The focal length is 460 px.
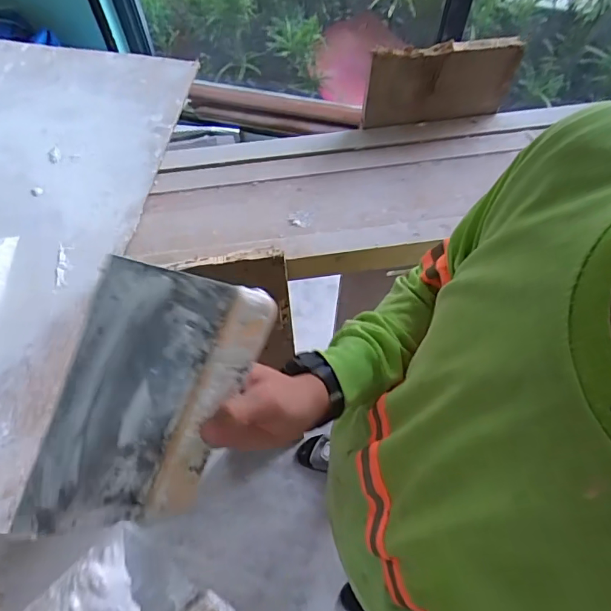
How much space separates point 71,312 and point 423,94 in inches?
23.50

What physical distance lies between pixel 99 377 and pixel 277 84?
186.5 centimetres

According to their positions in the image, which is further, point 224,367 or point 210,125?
point 210,125

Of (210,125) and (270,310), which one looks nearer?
(270,310)

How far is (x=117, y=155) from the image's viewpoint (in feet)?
2.294

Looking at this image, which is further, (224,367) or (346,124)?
(346,124)

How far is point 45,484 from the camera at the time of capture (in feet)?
0.943

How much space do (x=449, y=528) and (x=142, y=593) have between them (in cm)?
20.2

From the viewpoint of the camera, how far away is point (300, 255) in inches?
25.17

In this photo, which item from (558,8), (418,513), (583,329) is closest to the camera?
(583,329)

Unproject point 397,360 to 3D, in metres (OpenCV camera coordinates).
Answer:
(0.086, 0.052, 0.431)

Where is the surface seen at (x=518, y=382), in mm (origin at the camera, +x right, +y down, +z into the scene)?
(113, 41, 244)

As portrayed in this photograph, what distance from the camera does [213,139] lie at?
72.50 inches

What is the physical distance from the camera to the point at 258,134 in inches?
72.91

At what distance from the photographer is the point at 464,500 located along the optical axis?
268 mm

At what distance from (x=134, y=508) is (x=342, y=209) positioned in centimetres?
48.4

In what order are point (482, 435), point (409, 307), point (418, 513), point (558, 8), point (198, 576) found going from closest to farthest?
point (482, 435), point (418, 513), point (409, 307), point (198, 576), point (558, 8)

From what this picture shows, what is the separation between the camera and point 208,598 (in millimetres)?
312

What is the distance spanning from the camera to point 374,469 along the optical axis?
1.295ft

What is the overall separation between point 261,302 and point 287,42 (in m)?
1.857

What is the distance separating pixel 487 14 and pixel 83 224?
1.707 m

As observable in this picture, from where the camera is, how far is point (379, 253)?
25.88 inches

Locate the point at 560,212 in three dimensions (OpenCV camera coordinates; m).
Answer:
(0.146, -0.053, 0.262)
